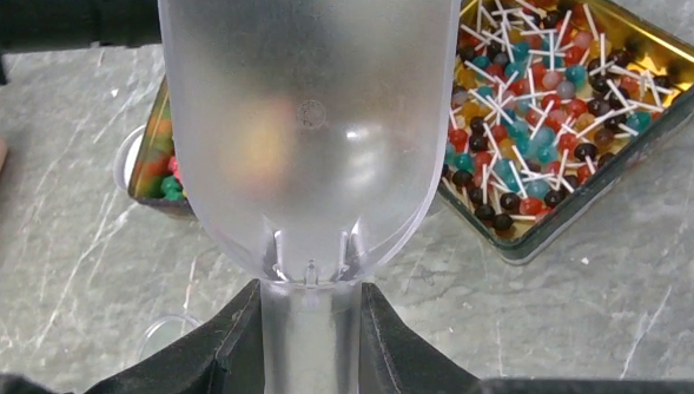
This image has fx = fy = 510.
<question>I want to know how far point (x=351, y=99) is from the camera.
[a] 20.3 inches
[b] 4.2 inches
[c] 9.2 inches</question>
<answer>b</answer>
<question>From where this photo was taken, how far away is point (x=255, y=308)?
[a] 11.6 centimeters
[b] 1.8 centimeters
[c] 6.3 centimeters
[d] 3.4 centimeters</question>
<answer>a</answer>
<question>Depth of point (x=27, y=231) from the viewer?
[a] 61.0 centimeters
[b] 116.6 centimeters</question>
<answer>a</answer>
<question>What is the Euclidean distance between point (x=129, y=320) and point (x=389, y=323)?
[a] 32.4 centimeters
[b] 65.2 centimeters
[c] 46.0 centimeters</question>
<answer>c</answer>
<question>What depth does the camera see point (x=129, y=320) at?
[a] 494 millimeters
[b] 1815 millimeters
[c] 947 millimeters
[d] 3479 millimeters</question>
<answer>a</answer>
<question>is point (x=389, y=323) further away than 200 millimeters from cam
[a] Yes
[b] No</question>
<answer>b</answer>
